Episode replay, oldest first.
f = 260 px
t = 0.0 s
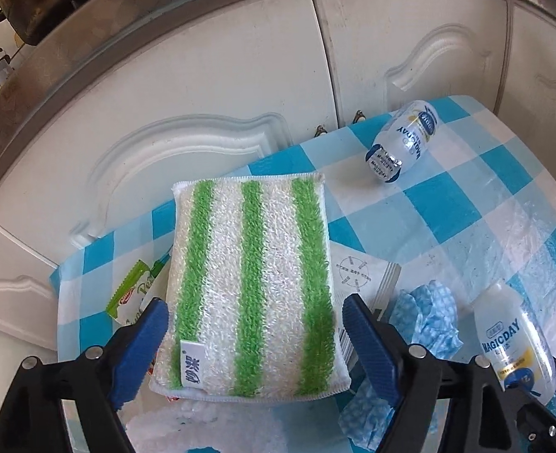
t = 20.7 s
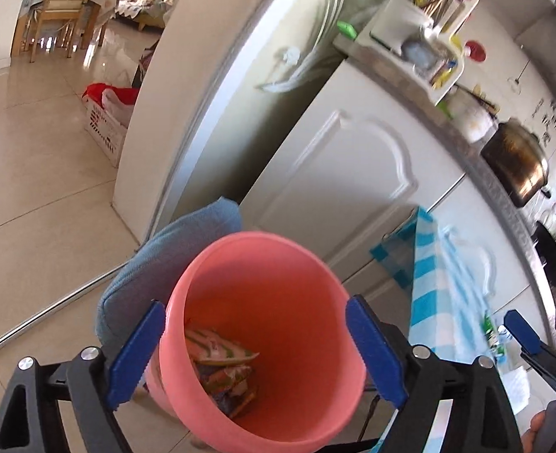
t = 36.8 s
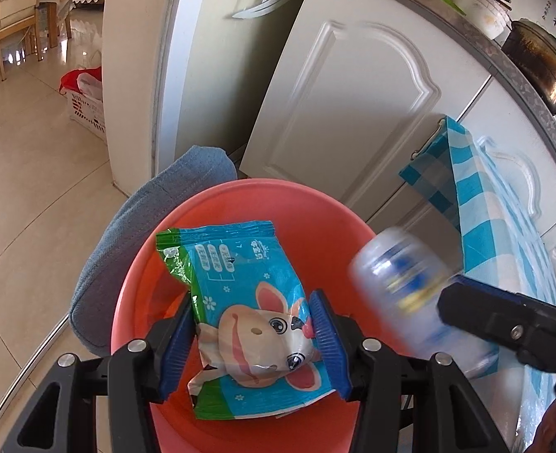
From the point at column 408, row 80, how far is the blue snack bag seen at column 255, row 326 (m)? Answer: Approx. 0.527 m
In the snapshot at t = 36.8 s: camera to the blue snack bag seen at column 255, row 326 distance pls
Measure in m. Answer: Approx. 0.104 m
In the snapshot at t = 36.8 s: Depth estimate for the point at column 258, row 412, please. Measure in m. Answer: Approx. 0.083 m
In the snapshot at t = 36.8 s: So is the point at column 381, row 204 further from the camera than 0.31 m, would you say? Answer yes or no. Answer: Yes
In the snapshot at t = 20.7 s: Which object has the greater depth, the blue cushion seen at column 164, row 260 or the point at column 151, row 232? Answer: The point at column 151, row 232
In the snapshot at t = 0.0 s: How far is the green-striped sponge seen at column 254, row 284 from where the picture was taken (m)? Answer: Approx. 0.121 m
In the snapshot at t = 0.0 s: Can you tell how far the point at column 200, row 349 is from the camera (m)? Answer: Approx. 0.104 m
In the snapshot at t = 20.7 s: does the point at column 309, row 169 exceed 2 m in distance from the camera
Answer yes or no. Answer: No
